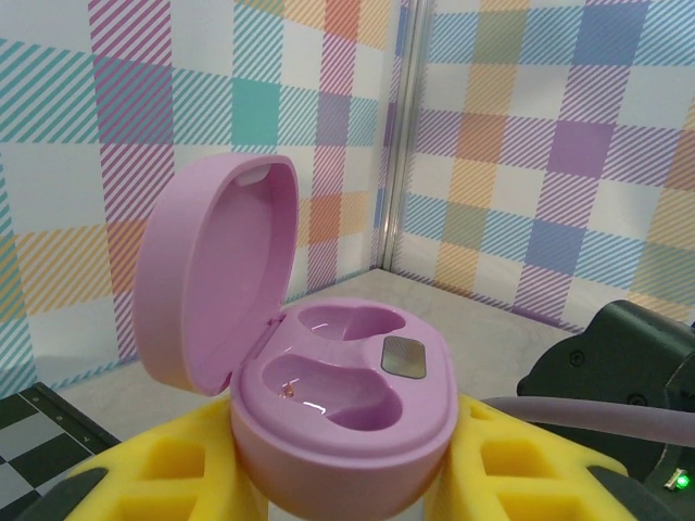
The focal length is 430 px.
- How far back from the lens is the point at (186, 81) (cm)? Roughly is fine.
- It's roughly 51 cm from the lens.
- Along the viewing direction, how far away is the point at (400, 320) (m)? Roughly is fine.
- 0.10 m or so.
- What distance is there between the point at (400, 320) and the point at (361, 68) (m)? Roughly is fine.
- Roughly 0.76 m.
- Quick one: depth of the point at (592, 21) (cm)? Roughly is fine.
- 68 cm.
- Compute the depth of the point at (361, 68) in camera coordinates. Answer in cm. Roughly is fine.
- The camera is 77 cm from the point at (361, 68).
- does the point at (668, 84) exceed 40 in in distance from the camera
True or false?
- False
